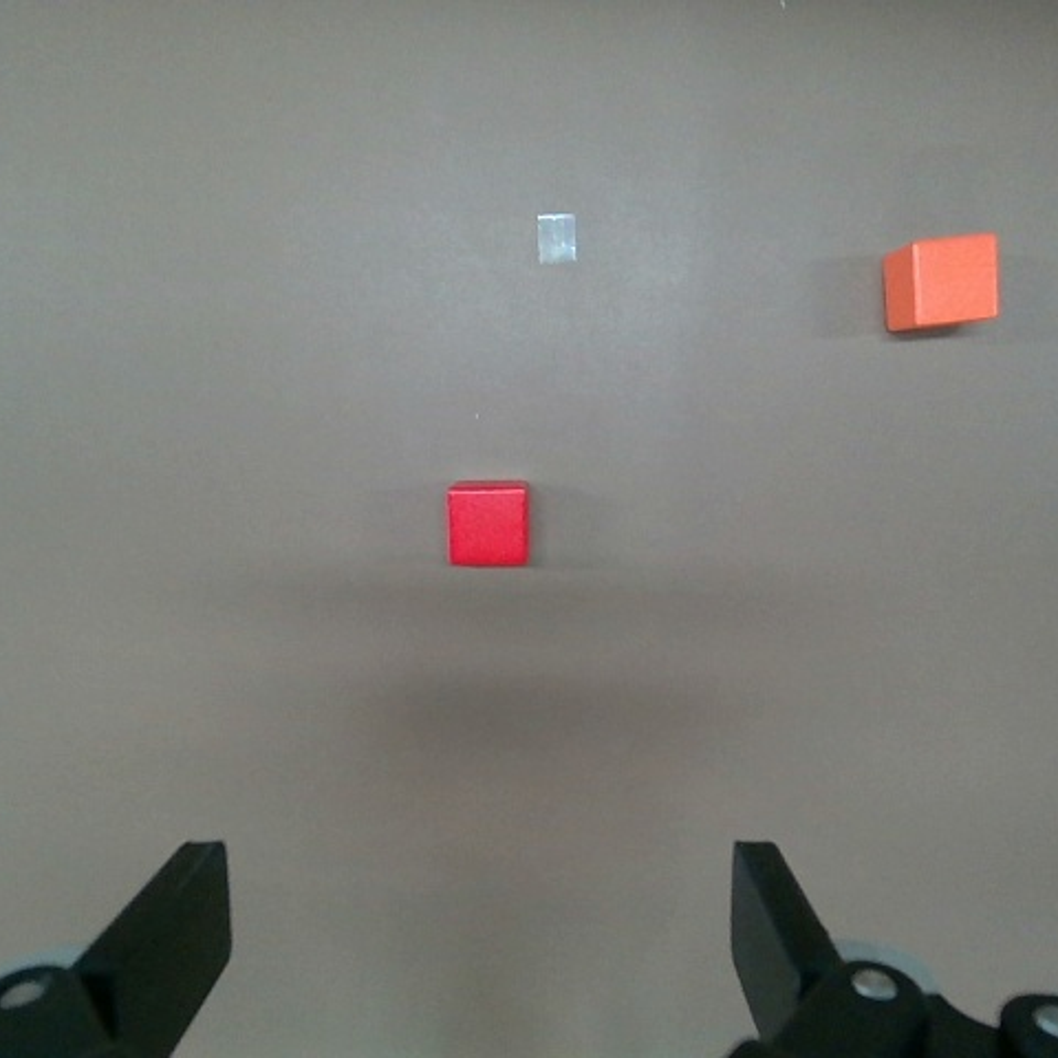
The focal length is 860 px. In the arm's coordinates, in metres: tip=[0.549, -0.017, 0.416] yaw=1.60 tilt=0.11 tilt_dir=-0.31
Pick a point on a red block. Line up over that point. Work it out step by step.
Red block: at (488, 527)
Going straight down, the gripper lands at: (543, 512)
Gap right in the picture ~ -0.033 m
Gap up in the picture ~ -0.001 m
Picture right, in the arm's axes = (cos(yaw), sin(yaw)) = (cos(1.60), sin(1.60)) = (-0.029, 1.000)
Picture up, in the arm's axes = (-sin(yaw), cos(yaw)) = (-1.000, -0.029)
Move = gap right * picture right + gap up * picture up = -0.033 * (-0.029, 1.000) + (-0.001) * (-1.000, -0.029) = (0.002, -0.033) m
New position = tip + move = (0.549, -0.017) + (0.002, -0.033) = (0.551, -0.050) m
Length of the move = sqrt(0.002**2 + (-0.033)**2) = 0.033 m
Lined up to begin with (within 0.02 m)? 0.033 >= 0.02, so no
